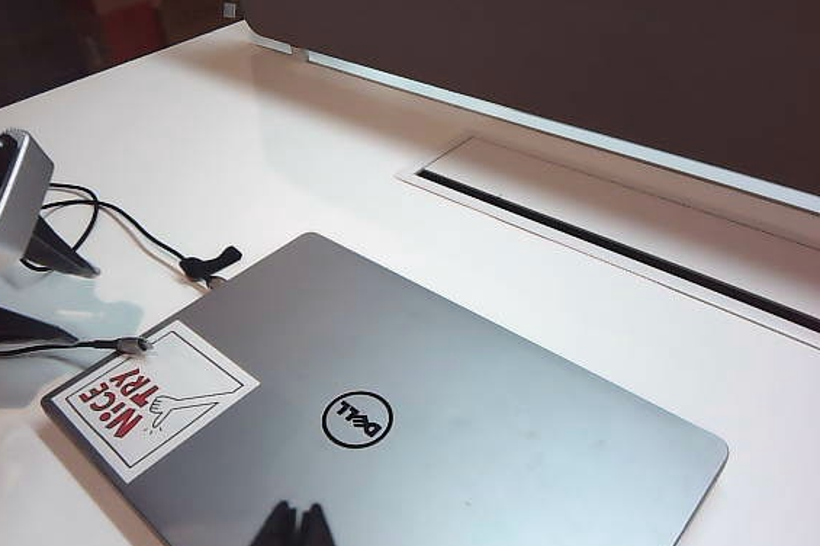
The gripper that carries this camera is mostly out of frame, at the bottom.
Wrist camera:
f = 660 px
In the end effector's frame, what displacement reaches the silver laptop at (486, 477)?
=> Right: 0.068 m; down: 0.182 m; forward: 0.173 m.
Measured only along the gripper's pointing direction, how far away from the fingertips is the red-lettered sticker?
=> Around 0.231 m.
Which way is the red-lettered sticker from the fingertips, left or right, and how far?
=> Left: 0.125 m.
